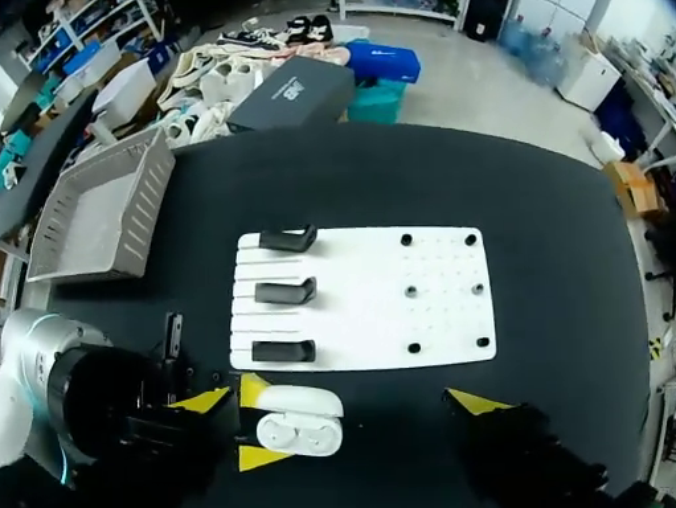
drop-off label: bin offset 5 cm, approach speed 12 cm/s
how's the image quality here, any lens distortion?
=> It's a bit soft, with strong wide-angle distortion that curves the edges.
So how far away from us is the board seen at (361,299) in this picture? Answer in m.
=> 0.295
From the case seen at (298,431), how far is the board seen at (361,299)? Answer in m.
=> 0.178
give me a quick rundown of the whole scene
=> A dark work surface holds a white board with black pieces on it and a grey basket off to the left, with yellow-tipped grippers along the bottom and a white object at one of them. Behind it is a cluttered room with a pile of shoes, boxes, shelves and large water bottles.
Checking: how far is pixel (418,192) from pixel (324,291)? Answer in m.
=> 0.179
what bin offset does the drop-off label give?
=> 5 cm
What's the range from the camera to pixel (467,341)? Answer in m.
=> 0.270
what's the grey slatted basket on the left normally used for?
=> It's normally used for holding or carrying loose items.
